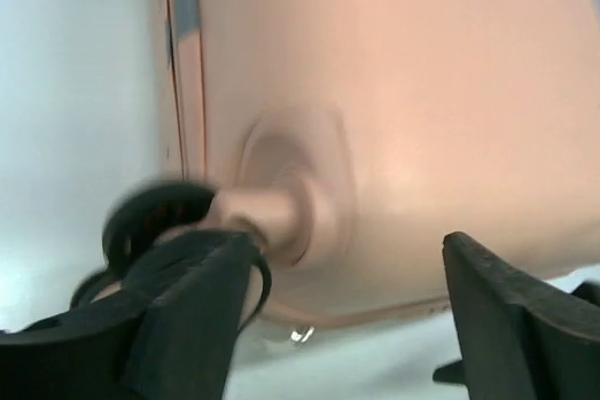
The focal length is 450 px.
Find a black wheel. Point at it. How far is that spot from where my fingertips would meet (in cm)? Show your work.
Where the fingertips would meet: at (348, 236), depth: about 14.9 cm
Black wheel: at (166, 205), depth: about 18.9 cm
Ahead = object depth - fingertip depth = 18.9 - 14.9 = 4.0 cm
Right of the fingertips: about -7.9 cm
Down from the fingertips: about -0.9 cm
Total distance = sqrt(ahead^2 + right^2 + down^2) = sqrt(4.0^2 + (-7.9)^2 + (-0.9)^2) = 8.9 cm
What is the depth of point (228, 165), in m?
0.24
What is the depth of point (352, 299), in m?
0.23
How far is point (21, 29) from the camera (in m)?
0.33
